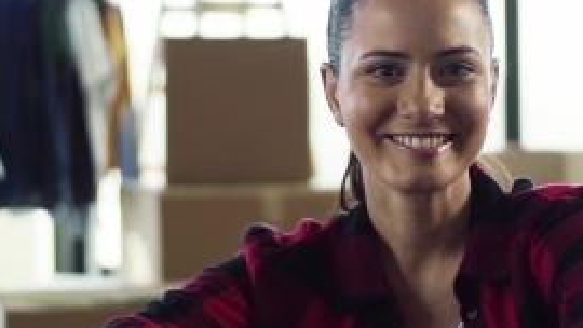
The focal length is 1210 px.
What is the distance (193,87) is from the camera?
120 inches

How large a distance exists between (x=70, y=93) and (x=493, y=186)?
2910 millimetres

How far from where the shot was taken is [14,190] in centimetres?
386

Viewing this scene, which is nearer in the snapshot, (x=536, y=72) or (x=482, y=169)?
(x=482, y=169)

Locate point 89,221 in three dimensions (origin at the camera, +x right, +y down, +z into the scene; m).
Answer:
(-0.68, 0.19, 4.13)

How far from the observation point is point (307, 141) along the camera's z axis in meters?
3.09

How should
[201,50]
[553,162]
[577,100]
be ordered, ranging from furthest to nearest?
[577,100] > [553,162] > [201,50]

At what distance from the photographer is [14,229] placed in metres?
5.16

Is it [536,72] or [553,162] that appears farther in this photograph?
[536,72]

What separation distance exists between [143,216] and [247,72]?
464 millimetres

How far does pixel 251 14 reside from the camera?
15.4ft

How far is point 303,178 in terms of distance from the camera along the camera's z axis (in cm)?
310

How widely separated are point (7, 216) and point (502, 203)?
4.21 meters

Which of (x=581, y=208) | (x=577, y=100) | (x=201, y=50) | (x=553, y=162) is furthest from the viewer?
(x=577, y=100)

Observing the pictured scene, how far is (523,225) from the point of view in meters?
1.13

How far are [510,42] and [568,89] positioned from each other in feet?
1.00

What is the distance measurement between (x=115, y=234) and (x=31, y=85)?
1.42 meters

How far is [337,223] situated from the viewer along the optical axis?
1.28 metres

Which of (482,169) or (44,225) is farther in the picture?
(44,225)

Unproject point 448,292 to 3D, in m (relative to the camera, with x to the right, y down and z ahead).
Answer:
(0.16, 0.13, 1.20)

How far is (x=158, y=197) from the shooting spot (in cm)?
298

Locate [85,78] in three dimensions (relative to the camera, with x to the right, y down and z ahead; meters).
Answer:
(-0.68, -0.28, 4.03)

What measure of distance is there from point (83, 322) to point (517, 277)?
151cm
